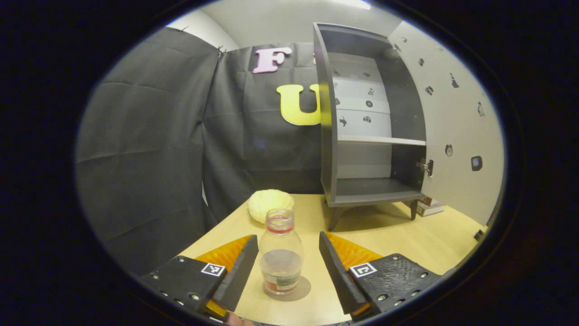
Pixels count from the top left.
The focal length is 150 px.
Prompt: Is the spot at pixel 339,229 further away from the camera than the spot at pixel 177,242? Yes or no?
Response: No.

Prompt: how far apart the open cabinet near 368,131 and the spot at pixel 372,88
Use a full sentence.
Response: As the crow flies, the open cabinet near 368,131 to the spot at pixel 372,88 is 28.9 centimeters.

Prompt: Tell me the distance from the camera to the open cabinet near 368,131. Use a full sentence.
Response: The open cabinet near 368,131 lies at roughly 63.7 centimeters from the camera.

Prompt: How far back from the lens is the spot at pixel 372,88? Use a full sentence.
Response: The estimated depth of the spot at pixel 372,88 from the camera is 59.0 centimeters.

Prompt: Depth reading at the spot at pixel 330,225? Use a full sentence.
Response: From the lens, the spot at pixel 330,225 is about 47.4 centimeters away.

